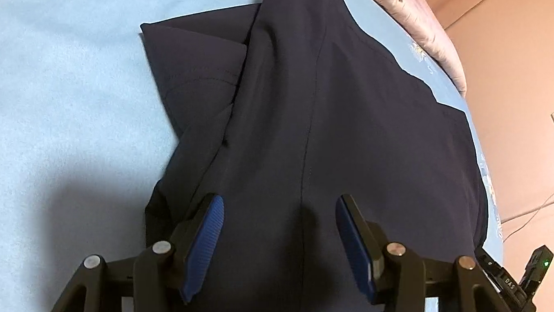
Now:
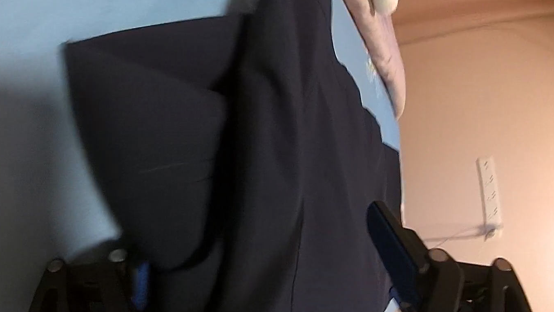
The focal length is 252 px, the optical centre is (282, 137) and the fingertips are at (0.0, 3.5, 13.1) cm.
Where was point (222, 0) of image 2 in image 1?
[244, 2]
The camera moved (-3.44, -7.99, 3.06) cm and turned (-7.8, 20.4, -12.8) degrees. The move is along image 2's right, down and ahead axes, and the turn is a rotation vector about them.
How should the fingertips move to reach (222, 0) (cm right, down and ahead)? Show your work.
Match in image 1: (244, 2)
Lens distortion: too large to triangulate
Depth by eye ≈ 15.2 cm
Right of the camera ≈ -4.1 cm
Down from the camera ≈ -9.5 cm
Offset = (right, down, depth) − fingertips = (-4.1, -9.5, 15.2) − (0.0, 3.5, 13.1) = (-4.1, -13.0, 2.1) cm
Would closing now pinch that exact spot? no
